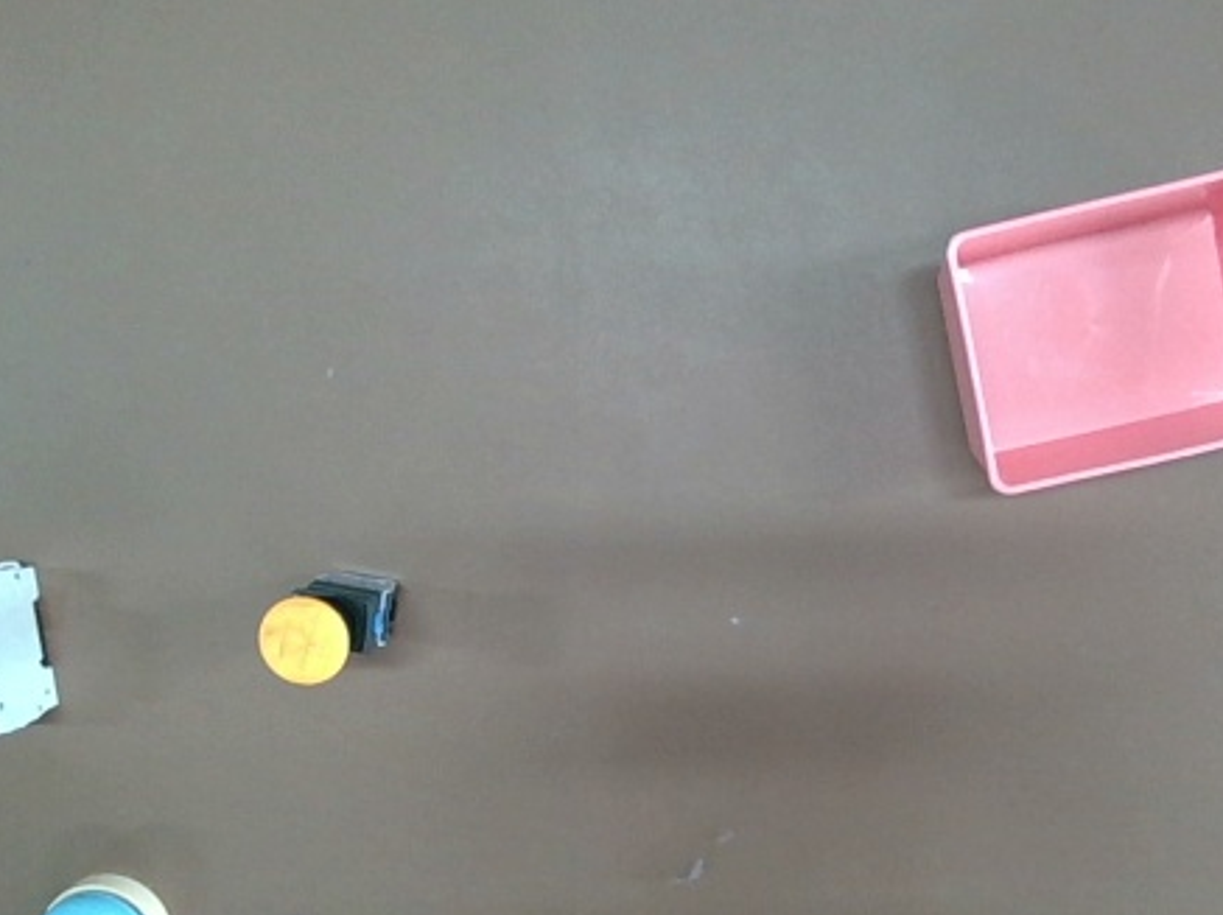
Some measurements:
How wide is the yellow button near (303, 639), for grasping purposes? -> 3.7 centimeters
